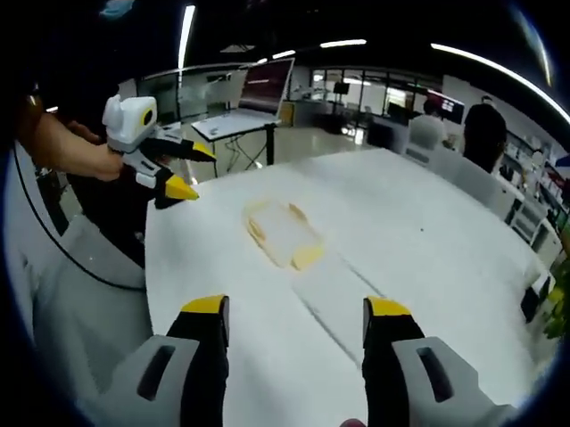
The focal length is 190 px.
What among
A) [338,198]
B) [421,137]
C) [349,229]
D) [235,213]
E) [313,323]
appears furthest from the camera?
[421,137]

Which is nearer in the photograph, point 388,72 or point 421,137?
point 421,137

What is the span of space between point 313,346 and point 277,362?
0.169 ft

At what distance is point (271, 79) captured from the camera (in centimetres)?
58.7

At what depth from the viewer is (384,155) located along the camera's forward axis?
87.0cm

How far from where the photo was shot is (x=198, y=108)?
14.669 feet

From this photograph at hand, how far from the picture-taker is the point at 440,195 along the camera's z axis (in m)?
0.55

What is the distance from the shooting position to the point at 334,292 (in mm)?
267

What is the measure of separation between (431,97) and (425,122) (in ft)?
2.97

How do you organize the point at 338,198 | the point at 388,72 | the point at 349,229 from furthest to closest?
the point at 388,72, the point at 338,198, the point at 349,229

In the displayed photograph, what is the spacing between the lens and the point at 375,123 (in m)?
4.07

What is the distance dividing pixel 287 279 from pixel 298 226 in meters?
0.13

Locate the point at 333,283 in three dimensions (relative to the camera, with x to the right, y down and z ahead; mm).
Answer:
(77, 113, 281)

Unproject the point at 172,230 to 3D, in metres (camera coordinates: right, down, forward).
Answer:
(-0.254, 0.037, 0.372)

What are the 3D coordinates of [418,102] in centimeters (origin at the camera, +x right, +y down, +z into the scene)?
(363.2, -311.0, 353.2)

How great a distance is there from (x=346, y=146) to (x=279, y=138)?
1.51m

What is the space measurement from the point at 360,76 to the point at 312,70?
1637 millimetres

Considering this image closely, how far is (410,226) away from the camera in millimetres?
397

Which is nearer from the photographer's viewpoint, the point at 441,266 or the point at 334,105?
the point at 441,266

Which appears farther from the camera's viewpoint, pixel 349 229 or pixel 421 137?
pixel 421 137

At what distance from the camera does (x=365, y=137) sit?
14.588 feet

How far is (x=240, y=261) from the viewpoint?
315 millimetres

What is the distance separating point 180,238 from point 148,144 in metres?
0.20
